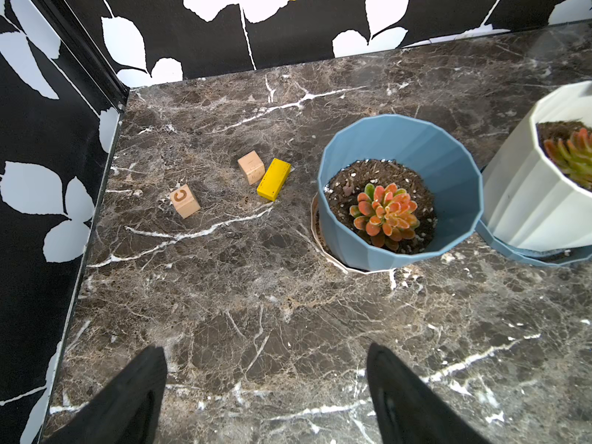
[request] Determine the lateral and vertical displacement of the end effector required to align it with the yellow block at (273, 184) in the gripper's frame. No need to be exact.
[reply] Right: 1cm and down: 4cm.
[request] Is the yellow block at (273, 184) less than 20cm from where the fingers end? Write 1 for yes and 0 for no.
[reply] 0
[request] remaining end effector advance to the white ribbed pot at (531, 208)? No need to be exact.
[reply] About 15cm.
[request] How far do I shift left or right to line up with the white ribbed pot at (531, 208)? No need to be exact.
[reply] Right: 26cm.
